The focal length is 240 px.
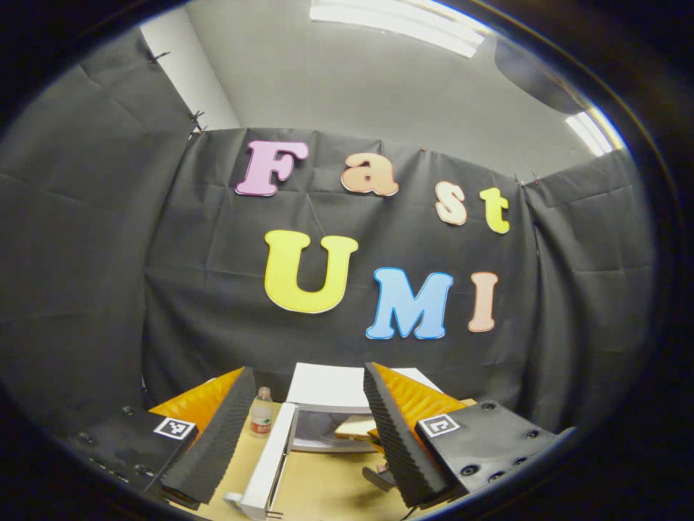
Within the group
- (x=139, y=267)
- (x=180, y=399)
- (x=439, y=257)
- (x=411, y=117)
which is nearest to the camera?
(x=180, y=399)

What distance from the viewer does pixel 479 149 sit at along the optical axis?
6.837ft

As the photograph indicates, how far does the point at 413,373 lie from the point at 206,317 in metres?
0.768

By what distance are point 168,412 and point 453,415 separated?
0.425ft

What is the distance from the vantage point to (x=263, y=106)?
76.70 inches

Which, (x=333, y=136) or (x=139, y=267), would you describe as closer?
(x=139, y=267)

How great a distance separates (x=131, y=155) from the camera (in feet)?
1.642

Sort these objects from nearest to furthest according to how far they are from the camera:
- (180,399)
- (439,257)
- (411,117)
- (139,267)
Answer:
(180,399)
(139,267)
(439,257)
(411,117)

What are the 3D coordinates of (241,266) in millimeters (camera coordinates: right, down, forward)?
(-383, 25, 782)

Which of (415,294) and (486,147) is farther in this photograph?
(486,147)

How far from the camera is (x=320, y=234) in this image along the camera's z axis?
2.952 feet

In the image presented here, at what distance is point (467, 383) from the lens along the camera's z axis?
0.859 meters

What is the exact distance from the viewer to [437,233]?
1.002 meters

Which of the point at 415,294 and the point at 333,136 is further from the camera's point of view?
the point at 333,136

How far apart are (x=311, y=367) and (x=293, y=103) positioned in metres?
2.684

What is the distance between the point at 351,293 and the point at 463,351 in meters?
0.621

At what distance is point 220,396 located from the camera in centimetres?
9.3

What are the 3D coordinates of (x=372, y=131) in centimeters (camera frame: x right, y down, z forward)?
(35.0, -163.0, 221.8)

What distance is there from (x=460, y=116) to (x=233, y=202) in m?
2.425

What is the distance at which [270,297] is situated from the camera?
0.779m

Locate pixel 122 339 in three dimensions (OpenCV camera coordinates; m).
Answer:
(-0.796, 0.334, 0.487)

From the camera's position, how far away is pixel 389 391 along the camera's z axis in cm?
10.9

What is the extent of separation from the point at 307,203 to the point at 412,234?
1.547 ft
